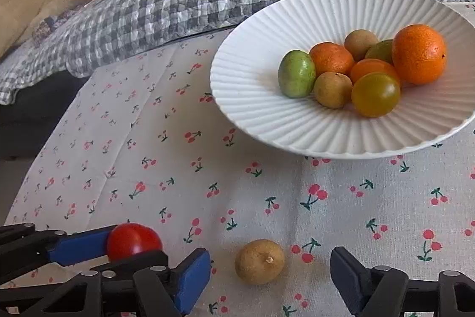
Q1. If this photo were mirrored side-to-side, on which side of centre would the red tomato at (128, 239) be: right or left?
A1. right

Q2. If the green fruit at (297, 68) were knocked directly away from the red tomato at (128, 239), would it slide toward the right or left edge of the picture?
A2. right

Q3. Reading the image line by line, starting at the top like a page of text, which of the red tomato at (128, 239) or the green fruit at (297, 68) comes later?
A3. the red tomato

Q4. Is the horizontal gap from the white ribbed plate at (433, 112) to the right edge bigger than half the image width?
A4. no

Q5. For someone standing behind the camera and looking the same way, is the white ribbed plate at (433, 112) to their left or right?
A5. right

